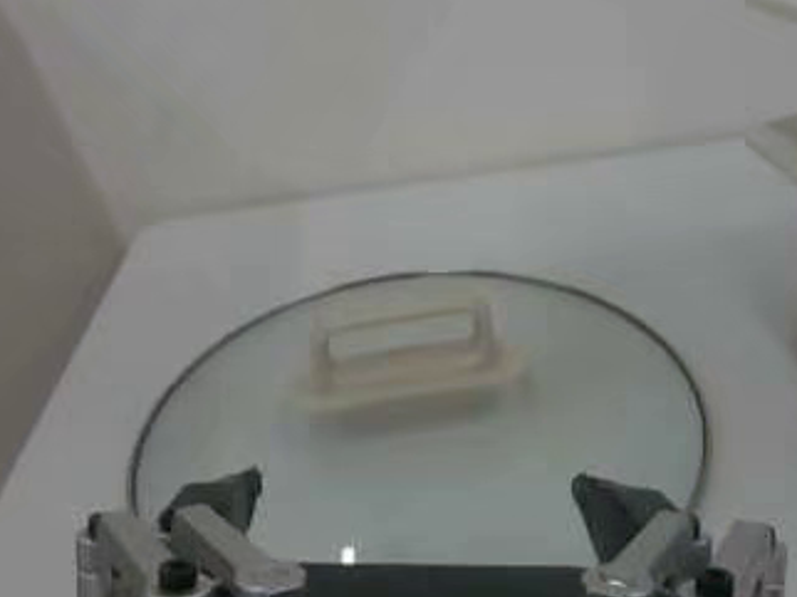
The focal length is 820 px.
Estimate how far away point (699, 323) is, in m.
0.448
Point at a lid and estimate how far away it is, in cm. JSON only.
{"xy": [419, 397], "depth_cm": 42.1}
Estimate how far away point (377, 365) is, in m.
0.392
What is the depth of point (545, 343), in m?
0.448
